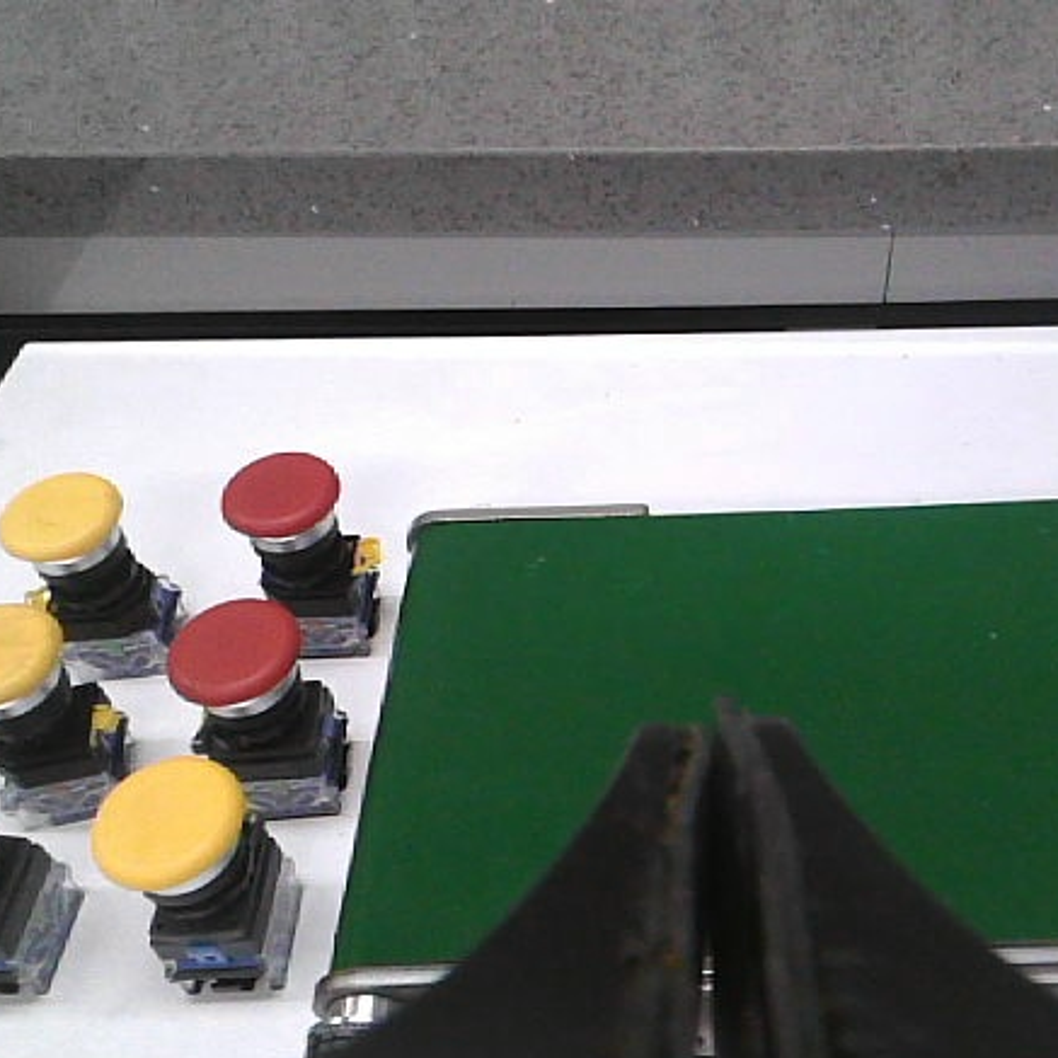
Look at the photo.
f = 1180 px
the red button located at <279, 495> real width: 3.7 centimetres
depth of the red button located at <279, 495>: 39.2 centimetres
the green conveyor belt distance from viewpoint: 35.0 centimetres
